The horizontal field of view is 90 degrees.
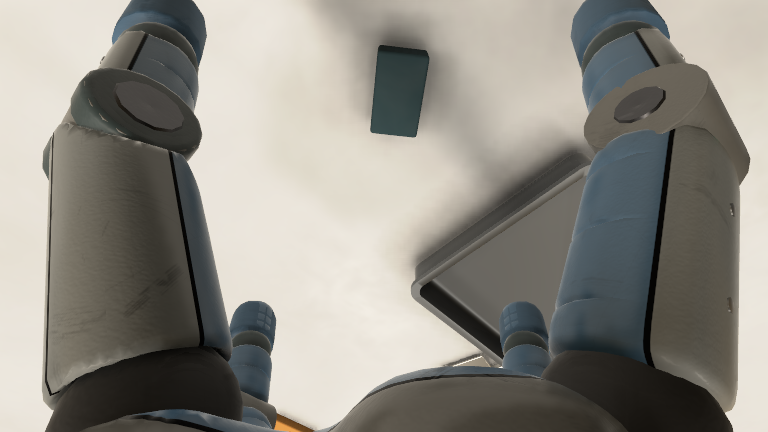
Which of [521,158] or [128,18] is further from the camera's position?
[521,158]

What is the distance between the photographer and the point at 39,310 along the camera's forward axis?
370 millimetres

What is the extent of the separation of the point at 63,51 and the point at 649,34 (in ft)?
0.990

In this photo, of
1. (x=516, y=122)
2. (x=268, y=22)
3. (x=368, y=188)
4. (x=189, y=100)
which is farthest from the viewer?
(x=368, y=188)

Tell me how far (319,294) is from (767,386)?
1.659 ft

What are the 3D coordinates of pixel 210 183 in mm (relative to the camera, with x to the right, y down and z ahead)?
(-130, -24, 286)

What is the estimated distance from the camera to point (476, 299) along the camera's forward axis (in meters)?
0.345

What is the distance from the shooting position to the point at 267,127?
261 mm

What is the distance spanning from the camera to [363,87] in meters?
0.245

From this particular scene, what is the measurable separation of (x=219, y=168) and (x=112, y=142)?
9.03 inches

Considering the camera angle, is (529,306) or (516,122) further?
(516,122)

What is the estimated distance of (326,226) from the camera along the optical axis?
1.010ft

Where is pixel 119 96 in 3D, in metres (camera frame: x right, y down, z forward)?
(-0.047, -0.021, 0.068)

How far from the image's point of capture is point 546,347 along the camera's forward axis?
165 mm

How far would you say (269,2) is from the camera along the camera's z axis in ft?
0.715

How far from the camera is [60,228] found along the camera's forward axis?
56 mm

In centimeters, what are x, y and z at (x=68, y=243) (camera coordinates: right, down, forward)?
(-4.5, 0.4, 5.4)

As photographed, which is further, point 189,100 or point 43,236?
point 43,236

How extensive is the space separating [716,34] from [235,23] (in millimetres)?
282

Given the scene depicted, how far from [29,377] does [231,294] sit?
29.5cm

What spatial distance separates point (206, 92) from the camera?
248 millimetres

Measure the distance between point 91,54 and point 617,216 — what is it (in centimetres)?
29.5

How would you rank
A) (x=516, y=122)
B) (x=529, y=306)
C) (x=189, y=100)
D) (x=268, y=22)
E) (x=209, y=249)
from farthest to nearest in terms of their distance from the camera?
(x=516, y=122)
(x=268, y=22)
(x=529, y=306)
(x=189, y=100)
(x=209, y=249)
